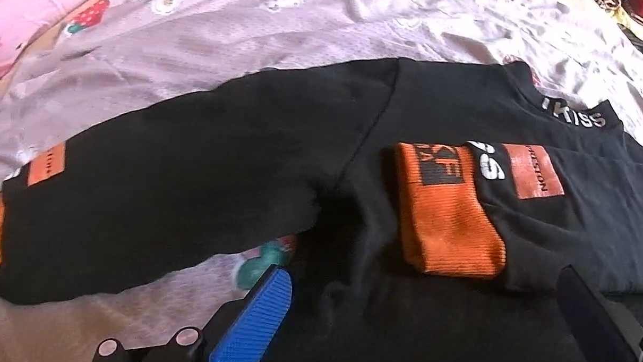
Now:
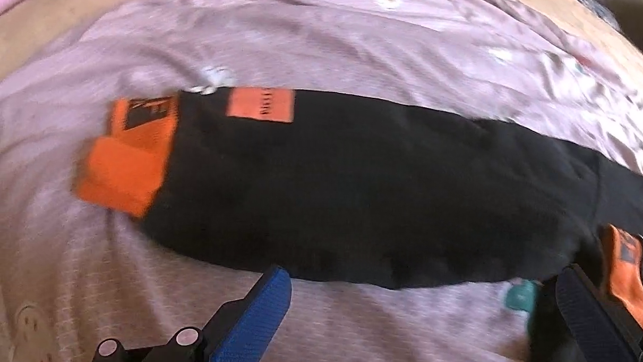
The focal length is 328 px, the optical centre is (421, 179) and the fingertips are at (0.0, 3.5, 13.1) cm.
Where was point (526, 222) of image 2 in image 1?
[249, 181]
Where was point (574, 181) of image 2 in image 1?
[339, 106]
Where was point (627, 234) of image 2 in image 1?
[439, 146]
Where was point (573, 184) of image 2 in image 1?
[335, 111]
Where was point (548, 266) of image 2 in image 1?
[275, 225]
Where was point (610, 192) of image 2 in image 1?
[414, 100]
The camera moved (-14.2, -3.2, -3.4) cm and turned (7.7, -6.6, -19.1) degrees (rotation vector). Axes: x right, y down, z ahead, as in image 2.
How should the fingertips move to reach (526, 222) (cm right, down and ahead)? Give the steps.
Match in image 1: (249, 181)
Lens distortion: too large to triangulate
Depth ≈ 19.4 cm
Right of the camera ≈ 6.5 cm
Down from the camera ≈ 2.6 cm
From the fingertips = (right, down, depth) − fingertips = (6.5, 2.6, 19.4) − (0.0, 3.5, 13.1) = (6.5, -0.9, 6.3) cm
Would the fingertips close on that exact spot? no
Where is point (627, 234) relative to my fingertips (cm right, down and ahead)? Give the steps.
Match in image 1: (439, 146)
Lens distortion: too large to triangulate
Depth ≈ 24.1 cm
Right of the camera ≈ 17.8 cm
Down from the camera ≈ 4.7 cm
From the fingertips = (right, down, depth) − fingertips = (17.8, 4.7, 24.1) − (0.0, 3.5, 13.1) = (17.8, 1.2, 11.0) cm
Would the fingertips close on that exact spot? no
